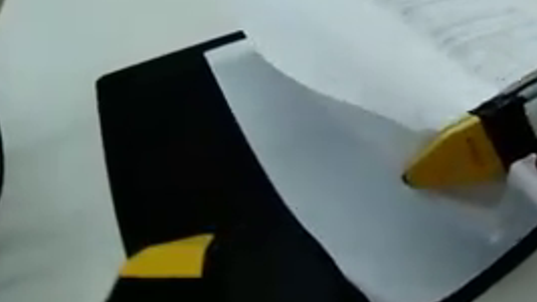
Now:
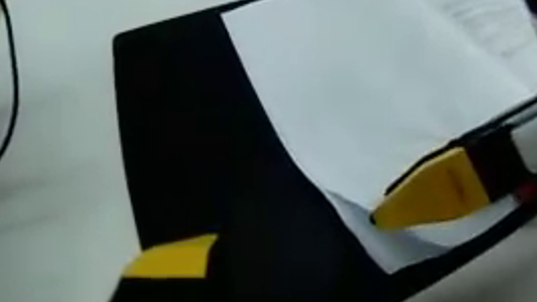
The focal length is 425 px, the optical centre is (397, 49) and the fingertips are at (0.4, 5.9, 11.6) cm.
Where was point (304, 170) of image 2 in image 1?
[298, 219]
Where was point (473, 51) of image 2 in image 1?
[465, 79]
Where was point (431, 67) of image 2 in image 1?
[422, 100]
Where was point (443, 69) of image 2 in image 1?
[436, 99]
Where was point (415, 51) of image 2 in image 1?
[405, 83]
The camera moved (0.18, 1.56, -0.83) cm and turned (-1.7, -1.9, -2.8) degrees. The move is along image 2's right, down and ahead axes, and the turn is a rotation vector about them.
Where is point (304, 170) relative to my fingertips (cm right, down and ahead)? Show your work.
Match in image 1: (298, 219)
Lens distortion: too large to triangulate
Estimated depth ~ 25.6 cm
Right of the camera ~ -5.9 cm
Down from the camera ~ 7.6 cm
From the fingertips = (right, down, depth) - fingertips = (-5.9, 7.6, 25.6) - (0.4, 5.9, 11.6) = (-6.3, 1.7, 14.0) cm
Between the fingers? no
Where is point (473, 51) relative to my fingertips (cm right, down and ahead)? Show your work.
Match in image 1: (465, 79)
Lens distortion: small
With the camera's turn undone = (465, 79) rotated by (1.7, 1.9, 2.8) degrees = (478, 70)
Shift in y = 70 - 51 = 19 px
Pixels from centre = 70 - 49 = 21 px
Depth = (focal length * move down - pixels from centre * move ahead) / shift = (425 * 1.56 - 21 * (-0.83)) / 19 = (663 - (-17.43)) / 19 = 680.43 / 19 = 35.8 cm
Right of the camera = (x - centre x) * depth / focal length = (473 - 397) * 35.8 / 425 = 6.4 cm
Down from the camera = (y - centre y) * depth / focal length = (51 - 49) * 35.8 / 425 = 0.2 cm
From the fingertips = (right, down, depth) - fingertips = (6.4, 0.2, 35.8) - (0.4, 5.9, 11.6) = (6.0, -5.7, 24.2) cm
Between the fingers? no
